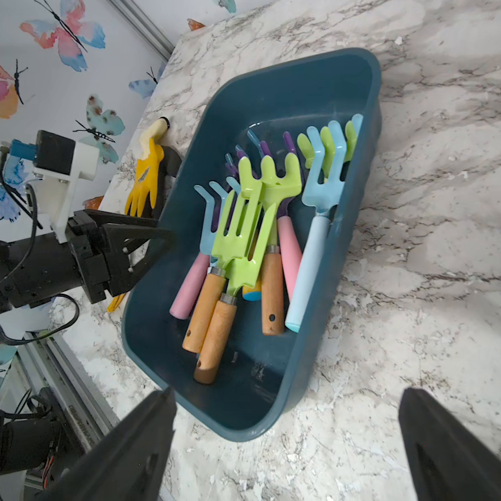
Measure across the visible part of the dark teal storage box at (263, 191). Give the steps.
True span ≈ 35.1 cm
Opposite edges: (195, 416), (305, 58)
Apparent span = √((305 - 195)² + (416 - 58)²) = 375 px
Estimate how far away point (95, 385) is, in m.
0.46
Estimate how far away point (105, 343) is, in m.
0.47
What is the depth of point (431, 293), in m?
0.24
